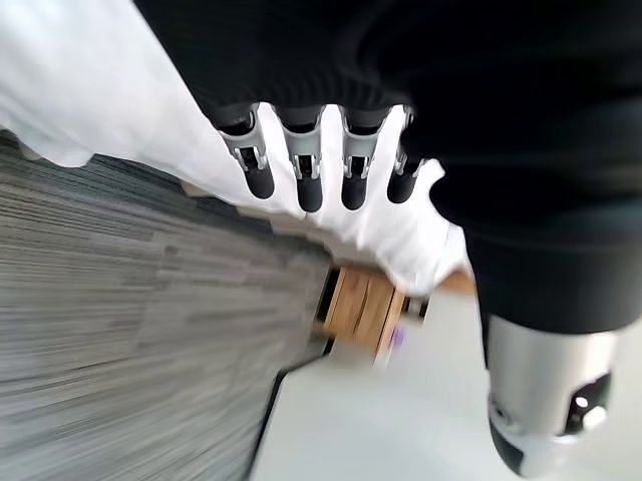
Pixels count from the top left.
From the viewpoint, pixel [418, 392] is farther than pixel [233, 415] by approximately 42 centimeters.
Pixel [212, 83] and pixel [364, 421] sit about 120 centimeters from each other.
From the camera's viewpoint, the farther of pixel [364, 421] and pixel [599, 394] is pixel [364, 421].
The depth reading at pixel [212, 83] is 8 centimeters.
